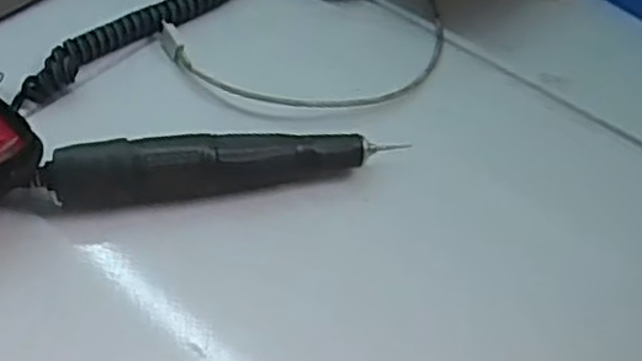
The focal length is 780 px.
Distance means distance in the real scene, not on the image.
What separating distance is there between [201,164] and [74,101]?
0.10 meters

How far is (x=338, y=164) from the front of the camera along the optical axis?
1.221 feet

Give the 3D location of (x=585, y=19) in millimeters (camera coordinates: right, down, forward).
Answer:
(144, -89, 470)

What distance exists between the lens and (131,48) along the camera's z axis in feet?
1.40

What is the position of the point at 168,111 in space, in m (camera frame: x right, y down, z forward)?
(-0.082, -0.037, 0.413)

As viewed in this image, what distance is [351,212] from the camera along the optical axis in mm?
447

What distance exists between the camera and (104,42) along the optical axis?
1.378ft

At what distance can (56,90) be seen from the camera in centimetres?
39.3

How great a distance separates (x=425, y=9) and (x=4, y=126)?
9.74 inches

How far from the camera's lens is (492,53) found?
453 millimetres

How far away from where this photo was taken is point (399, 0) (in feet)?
1.56

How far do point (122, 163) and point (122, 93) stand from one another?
0.09 metres

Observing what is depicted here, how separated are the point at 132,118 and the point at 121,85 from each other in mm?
21

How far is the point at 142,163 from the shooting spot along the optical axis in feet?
1.11

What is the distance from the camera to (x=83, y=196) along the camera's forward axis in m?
0.34

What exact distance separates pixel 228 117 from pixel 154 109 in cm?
4.0

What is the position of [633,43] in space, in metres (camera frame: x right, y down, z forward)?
(0.167, -0.073, 0.465)
